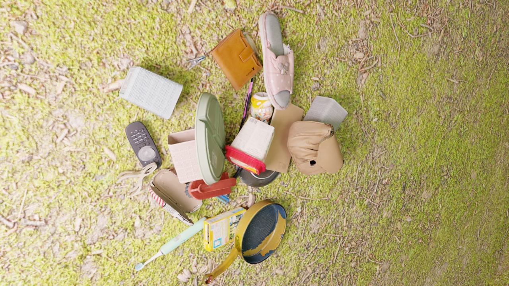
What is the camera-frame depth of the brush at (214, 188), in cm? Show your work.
Edge pixels: (188, 194), (236, 179)
Physical size across the view ≈ 13.3 cm
Apparent size = √((236 − 188)² + (194 − 179)²) = 50 px
Focal length ≈ 360 px
Depth = focal length × physical size ÷ apparent size = 360 × 13.3 ÷ 50 = 95.8 cm
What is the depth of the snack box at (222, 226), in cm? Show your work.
Edge pixels: (203, 227), (246, 210)
Physical size across the view ≈ 13.3 cm
Apparent size = √((246 − 203)² + (227 − 210)²) = 46 px
Depth = focal length × physical size ÷ apparent size = 360 × 13.3 ÷ 46 = 104.1 cm
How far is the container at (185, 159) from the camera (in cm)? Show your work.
Edge pixels: (180, 131), (188, 182)
Physical size across the view ≈ 13.0 cm
Apparent size = √((188 − 180)² + (182 − 131)²) = 52 px
Depth = focal length × physical size ÷ apparent size = 360 × 13.0 ÷ 52 = 90.0 cm
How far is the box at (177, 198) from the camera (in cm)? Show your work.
Edge pixels: (150, 182), (193, 224)
Physical size across the view ≈ 15.3 cm
Apparent size = √((193 − 150)² + (224 − 182)²) = 60 px
Depth = focal length × physical size ÷ apparent size = 360 × 15.3 ÷ 60 = 91.8 cm
